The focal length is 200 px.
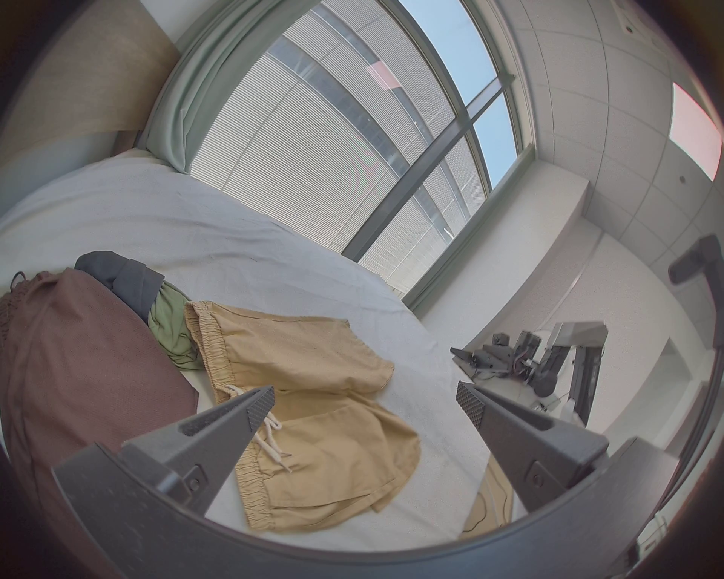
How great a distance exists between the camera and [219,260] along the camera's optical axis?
42.4 cm

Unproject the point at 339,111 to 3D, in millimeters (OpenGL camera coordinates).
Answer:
(-137, 1083, -911)

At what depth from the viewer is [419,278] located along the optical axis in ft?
7.173

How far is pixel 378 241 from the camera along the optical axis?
1682mm

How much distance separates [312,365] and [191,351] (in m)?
0.217

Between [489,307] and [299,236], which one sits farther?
[489,307]

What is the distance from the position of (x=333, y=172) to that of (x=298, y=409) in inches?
52.79

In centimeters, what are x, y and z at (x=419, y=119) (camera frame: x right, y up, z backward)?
(44.5, 133.1, -117.6)

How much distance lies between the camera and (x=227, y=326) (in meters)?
0.244

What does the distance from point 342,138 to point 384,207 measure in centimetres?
62.6

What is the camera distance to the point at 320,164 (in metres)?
1.102

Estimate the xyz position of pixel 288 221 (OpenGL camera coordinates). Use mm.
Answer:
(-505, 479, -1247)

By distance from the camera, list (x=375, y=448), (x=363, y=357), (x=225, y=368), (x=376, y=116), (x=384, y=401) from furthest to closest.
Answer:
(x=376, y=116) > (x=363, y=357) > (x=384, y=401) > (x=375, y=448) > (x=225, y=368)

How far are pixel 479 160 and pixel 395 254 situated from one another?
1361mm

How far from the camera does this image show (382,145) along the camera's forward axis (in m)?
1.197

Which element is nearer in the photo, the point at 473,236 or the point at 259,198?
the point at 259,198

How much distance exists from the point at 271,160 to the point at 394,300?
1.217 metres

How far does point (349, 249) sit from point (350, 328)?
43.04 inches

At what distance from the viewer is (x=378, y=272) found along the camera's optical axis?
192.7cm

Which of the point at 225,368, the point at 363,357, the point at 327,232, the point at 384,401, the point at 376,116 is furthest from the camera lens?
the point at 327,232

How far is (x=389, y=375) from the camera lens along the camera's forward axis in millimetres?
508

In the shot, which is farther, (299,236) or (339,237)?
(339,237)

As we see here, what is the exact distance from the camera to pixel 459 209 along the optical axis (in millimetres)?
1948
